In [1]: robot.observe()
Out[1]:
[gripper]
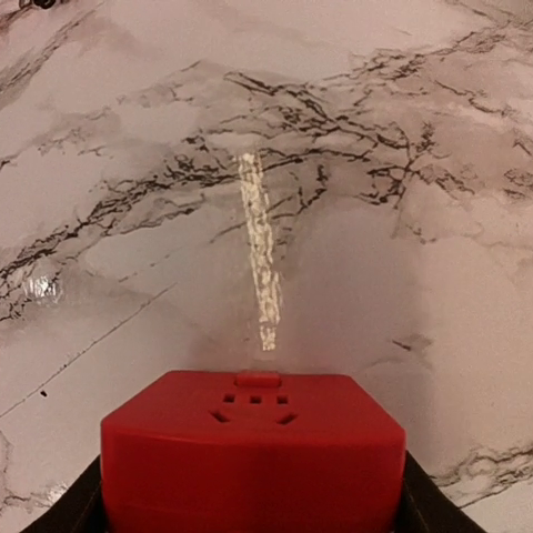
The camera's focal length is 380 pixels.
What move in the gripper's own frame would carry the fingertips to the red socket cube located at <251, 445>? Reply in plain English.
Reaching the red socket cube located at <251, 445> means the fingers travel 2 mm to the right, 33 mm up and 20 mm back.
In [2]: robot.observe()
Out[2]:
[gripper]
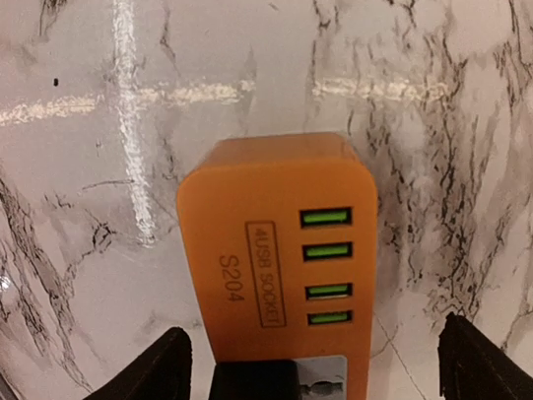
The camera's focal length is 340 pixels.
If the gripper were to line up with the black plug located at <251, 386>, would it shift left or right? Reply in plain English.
In the photo, the black plug located at <251, 386> is found to the left of the gripper.
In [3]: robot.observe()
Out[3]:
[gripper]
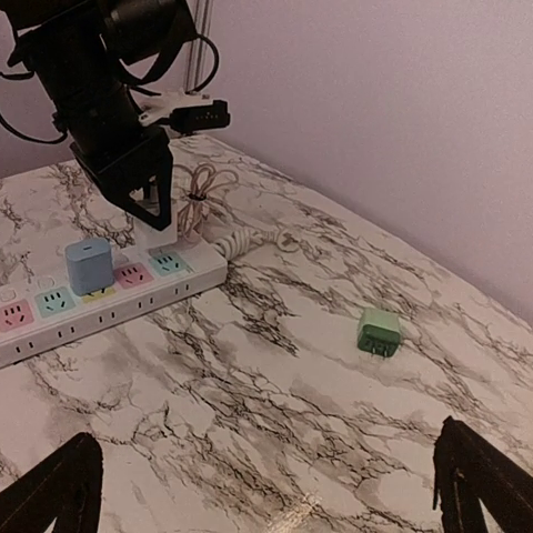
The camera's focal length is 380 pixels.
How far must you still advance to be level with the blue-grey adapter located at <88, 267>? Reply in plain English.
In the gripper's forward direction, the gap from the tips to the blue-grey adapter located at <88, 267> measures 228 mm.
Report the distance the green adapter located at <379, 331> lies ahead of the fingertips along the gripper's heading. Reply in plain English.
The along-axis distance from the fingertips to the green adapter located at <379, 331> works out to 241 mm.
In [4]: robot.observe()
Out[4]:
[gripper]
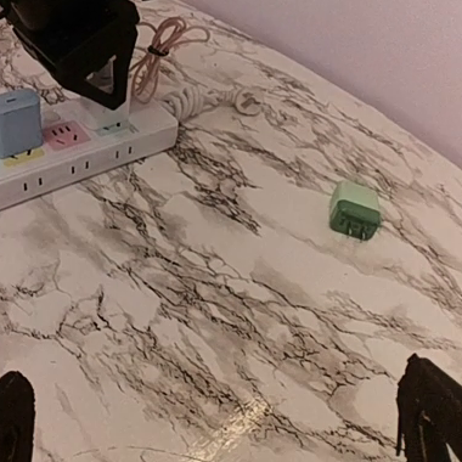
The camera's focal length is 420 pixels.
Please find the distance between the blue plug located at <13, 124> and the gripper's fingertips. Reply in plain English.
The separation between the fingertips and the blue plug located at <13, 124> measures 263 mm.
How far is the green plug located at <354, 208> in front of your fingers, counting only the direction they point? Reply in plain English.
The remaining forward travel before the fingers are even with the green plug located at <354, 208> is 237 mm.
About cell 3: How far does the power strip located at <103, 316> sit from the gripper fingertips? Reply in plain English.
Distance from the fingertips to the power strip located at <103, 316>: 283 mm.
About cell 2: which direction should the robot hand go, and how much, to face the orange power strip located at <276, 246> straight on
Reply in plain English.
Lining up the fingers on the orange power strip located at <276, 246> means moving them 9 mm to the left and 36 mm up.
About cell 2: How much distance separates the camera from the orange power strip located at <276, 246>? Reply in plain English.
The orange power strip located at <276, 246> is at a depth of 81 mm.
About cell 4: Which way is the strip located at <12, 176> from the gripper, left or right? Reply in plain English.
The strip located at <12, 176> is positioned to the gripper's left.
